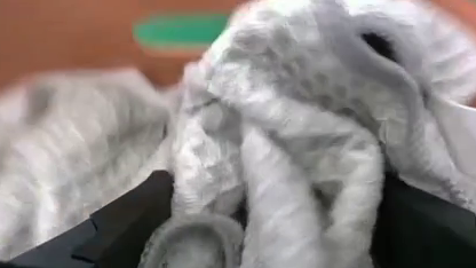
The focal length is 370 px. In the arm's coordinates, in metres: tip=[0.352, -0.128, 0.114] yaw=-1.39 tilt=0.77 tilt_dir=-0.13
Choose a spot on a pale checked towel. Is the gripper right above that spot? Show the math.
Pale checked towel: at (287, 133)
Spot straight below the gripper: (267, 189)
Offset right in the picture ≈ -0.006 m (measured parallel to the ground, though from here the point appears right of the landing spot)
Offset up in the picture ≈ 0.007 m
Picture right, in the arm's axes = (cos(yaw), sin(yaw)) = (cos(-1.39), sin(-1.39)) = (0.180, -0.984)
Picture up, in the arm's axes = (-sin(yaw), cos(yaw)) = (0.984, 0.180)
Move = offset right × picture right + offset up × picture up = -0.006 × (0.180, -0.984) + 0.007 × (0.984, 0.180) = (0.006, 0.007) m
Goal = tip + move = (0.352, -0.128) + (0.006, 0.007) = (0.358, -0.121) m
Length of the move = √(0.006² + 0.007²) = 0.009 m
Lined up (within 0.02 m)? 0.009 < 0.02, so yes
